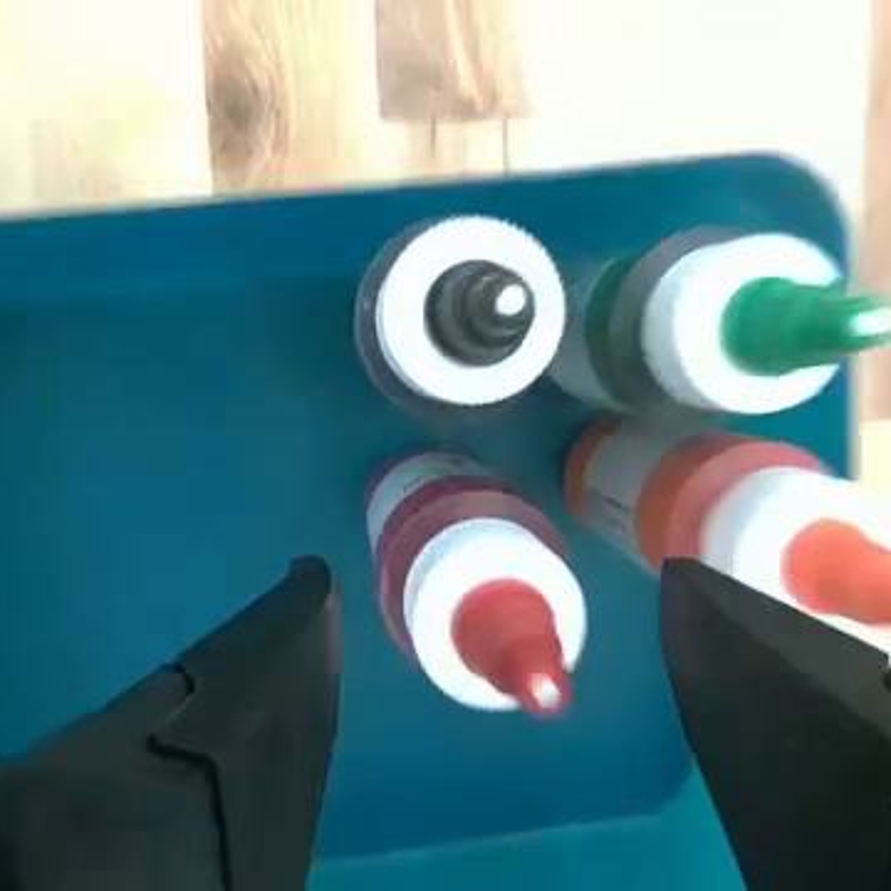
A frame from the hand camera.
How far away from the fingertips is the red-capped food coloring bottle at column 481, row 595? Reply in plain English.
From the fingertips, the distance to the red-capped food coloring bottle at column 481, row 595 comes to 10 millimeters.
